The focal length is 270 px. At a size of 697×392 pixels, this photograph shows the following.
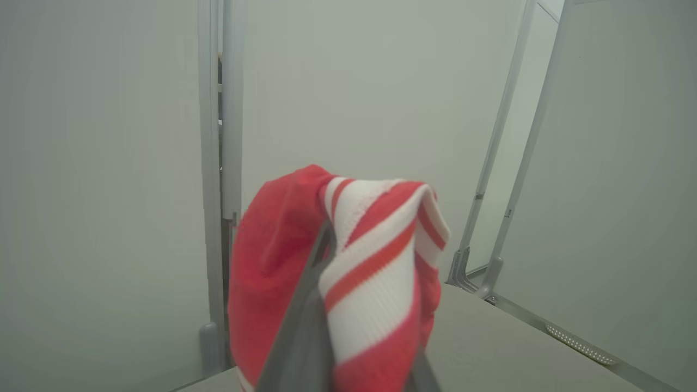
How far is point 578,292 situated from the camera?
0.86 metres

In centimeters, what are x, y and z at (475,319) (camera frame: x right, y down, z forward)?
(26.6, 23.5, 55.4)

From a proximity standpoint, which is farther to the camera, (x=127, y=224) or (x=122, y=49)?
(x=127, y=224)

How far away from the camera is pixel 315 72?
0.56 metres

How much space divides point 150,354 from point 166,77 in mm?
534

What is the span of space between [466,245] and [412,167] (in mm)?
552

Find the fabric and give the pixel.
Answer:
(375, 261)

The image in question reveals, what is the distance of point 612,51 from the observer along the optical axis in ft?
2.37

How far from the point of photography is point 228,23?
0.45 metres

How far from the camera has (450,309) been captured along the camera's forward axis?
57.9 centimetres

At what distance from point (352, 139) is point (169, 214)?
1.417 ft

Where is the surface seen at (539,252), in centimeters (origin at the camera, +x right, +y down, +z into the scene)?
(70.3, 16.4, 96.5)

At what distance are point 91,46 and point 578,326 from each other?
1.39m

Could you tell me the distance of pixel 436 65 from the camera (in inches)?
30.18

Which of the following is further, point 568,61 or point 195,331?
point 568,61

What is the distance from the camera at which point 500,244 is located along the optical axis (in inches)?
43.31

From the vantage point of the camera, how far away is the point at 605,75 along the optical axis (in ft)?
2.43
